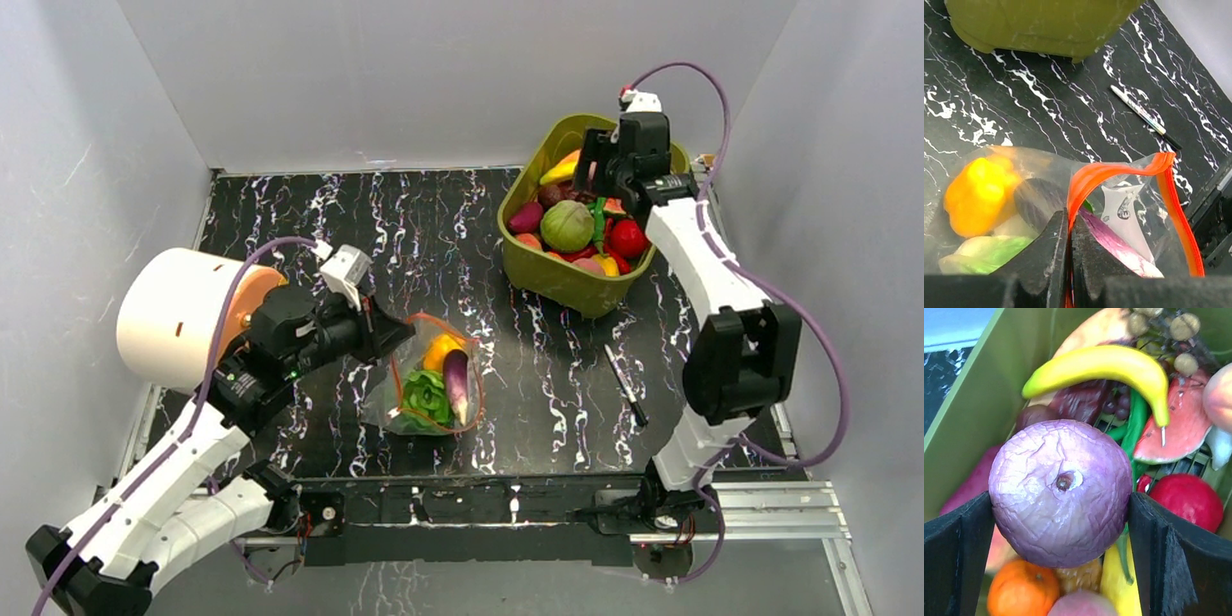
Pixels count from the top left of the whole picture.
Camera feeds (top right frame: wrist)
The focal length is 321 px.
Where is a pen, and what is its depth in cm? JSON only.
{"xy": [1139, 111], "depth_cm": 53.8}
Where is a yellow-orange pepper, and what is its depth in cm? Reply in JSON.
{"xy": [980, 194], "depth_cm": 30.1}
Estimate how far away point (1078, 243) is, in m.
0.104
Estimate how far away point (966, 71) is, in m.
0.420
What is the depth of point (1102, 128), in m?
0.496
